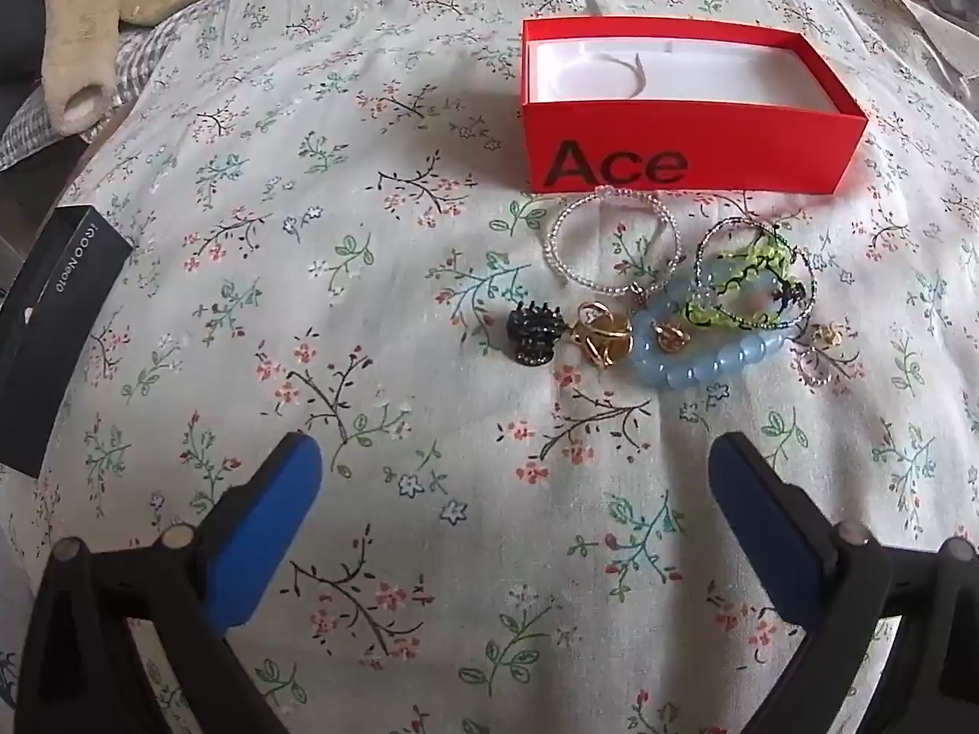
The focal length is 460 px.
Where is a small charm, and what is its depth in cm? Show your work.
Location: (532, 327)
Endpoints: (517, 361), (547, 304)
Apparent size = √((547 - 517)² + (361 - 304)²) = 64 px
Actual size ≈ 2.6 cm
Distance from the camera = focal length × actual size / apparent size = 460 × 2.6 / 64 = 18.7 cm
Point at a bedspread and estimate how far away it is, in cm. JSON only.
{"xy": [516, 570], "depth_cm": 13.9}
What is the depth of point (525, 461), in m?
0.162
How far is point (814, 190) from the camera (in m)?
0.211
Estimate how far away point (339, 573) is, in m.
0.139
